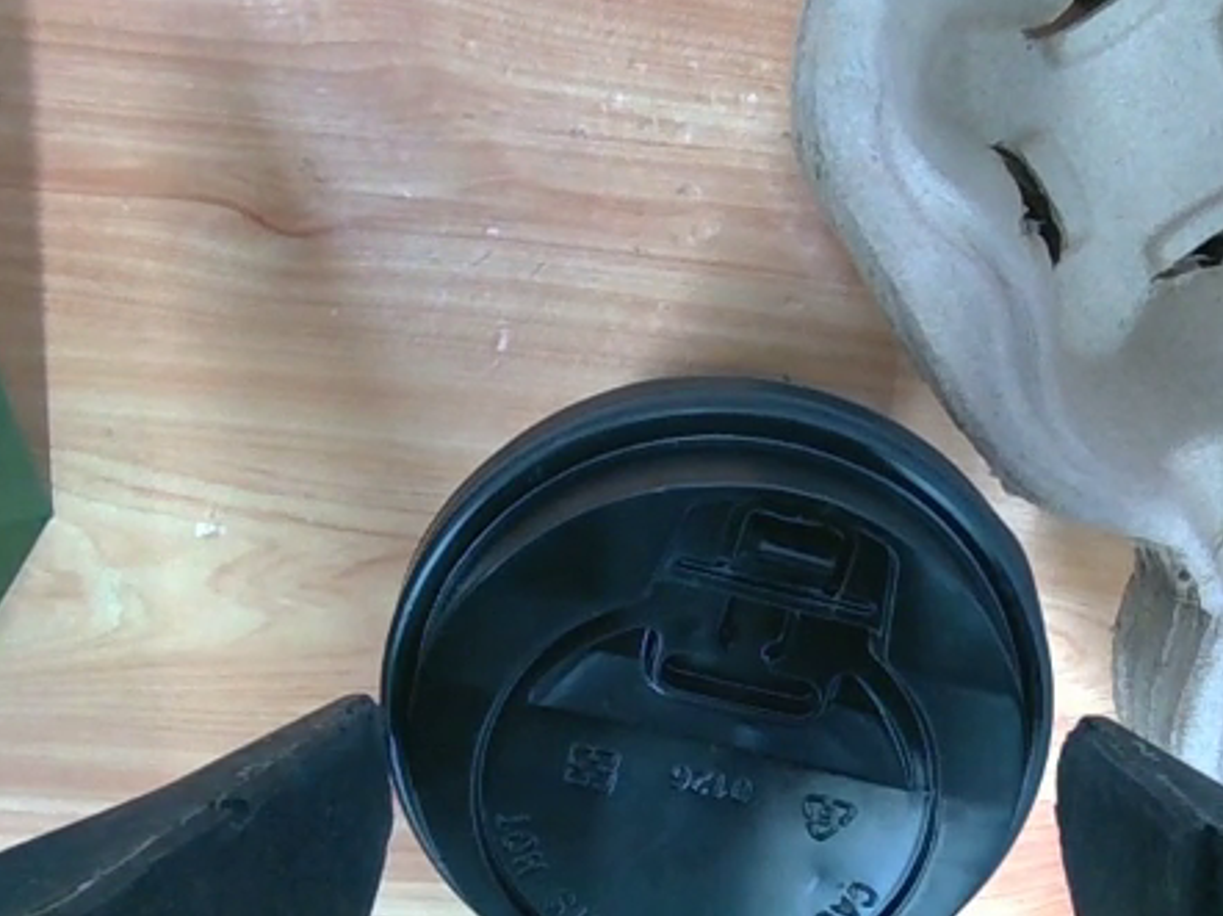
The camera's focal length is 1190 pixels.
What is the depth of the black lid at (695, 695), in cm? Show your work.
Real span ≈ 8.3 cm
Edges: (385, 695), (1047, 695)
Span in the image = 1047 - 385 = 662 px
Depth = focal length × real span / span in the image = 1190 × 8.3 / 662 = 14.9 cm
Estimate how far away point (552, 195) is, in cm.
22.3
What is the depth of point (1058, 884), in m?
0.281
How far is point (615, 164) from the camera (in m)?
0.221
